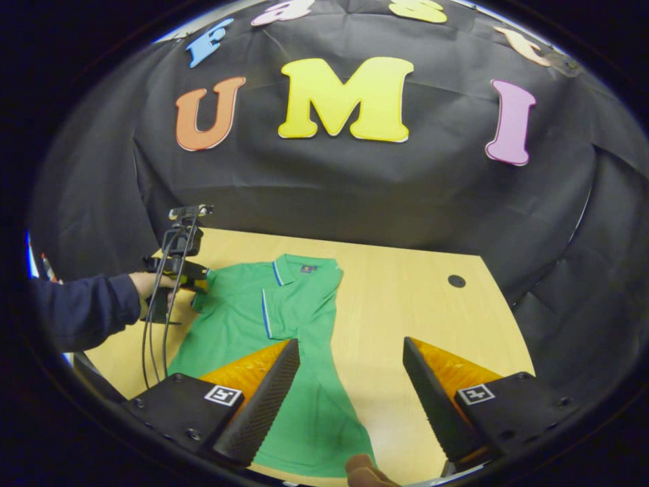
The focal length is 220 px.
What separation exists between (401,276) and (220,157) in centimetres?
67.6

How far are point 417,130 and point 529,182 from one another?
0.40 metres

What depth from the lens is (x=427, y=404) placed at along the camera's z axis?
2.94 inches

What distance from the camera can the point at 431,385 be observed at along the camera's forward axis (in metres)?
0.08

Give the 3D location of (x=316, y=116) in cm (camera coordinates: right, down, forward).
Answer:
(-3.1, -37.9, 48.7)

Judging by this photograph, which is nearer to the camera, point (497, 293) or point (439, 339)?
point (439, 339)

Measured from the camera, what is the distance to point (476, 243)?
59.1 centimetres

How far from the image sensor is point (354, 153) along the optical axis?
0.52 m

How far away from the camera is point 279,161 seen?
0.58m

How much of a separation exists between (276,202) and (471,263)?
2.136 ft

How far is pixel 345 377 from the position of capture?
0.998 ft

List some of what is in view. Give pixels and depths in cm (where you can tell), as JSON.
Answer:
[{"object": "dark sleeve", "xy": [84, 314]}, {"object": "black cloth wall", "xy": [355, 196], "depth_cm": 59.3}, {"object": "green polo shirt", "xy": [267, 338], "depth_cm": 37.1}]

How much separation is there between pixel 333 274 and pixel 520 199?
0.63 m

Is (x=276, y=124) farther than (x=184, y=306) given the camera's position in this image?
Yes

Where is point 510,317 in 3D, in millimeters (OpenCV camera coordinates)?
(462, 211, 368)

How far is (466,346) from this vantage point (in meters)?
0.33

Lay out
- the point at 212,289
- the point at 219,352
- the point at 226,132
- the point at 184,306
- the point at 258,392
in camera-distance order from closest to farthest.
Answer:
the point at 258,392
the point at 219,352
the point at 184,306
the point at 212,289
the point at 226,132

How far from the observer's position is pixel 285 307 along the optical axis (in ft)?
1.45
